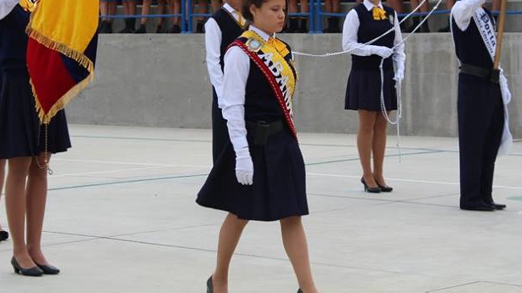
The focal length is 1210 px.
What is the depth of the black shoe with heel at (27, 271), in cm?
707.0
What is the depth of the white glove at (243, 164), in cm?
598.0
